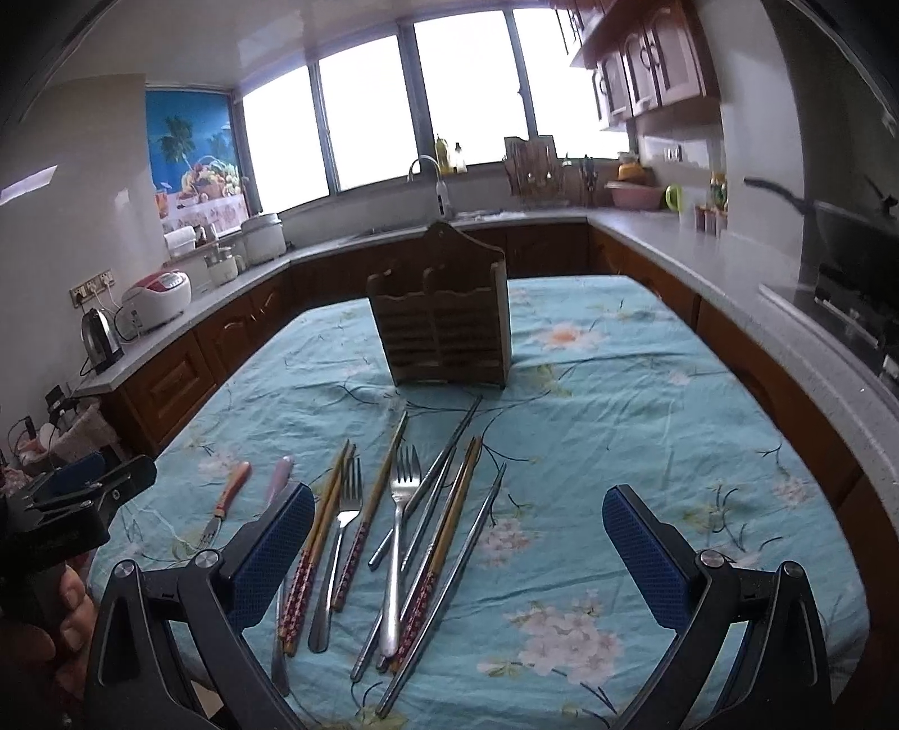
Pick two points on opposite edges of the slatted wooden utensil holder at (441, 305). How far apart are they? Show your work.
Actual size ≈ 19.1 cm
Edge pixels: (435, 223), (441, 381)
Apparent size = √((441 - 435)² + (381 - 223)²) = 158 px
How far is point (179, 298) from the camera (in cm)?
104.5
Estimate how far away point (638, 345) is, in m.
0.42
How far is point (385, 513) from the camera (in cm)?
26.7
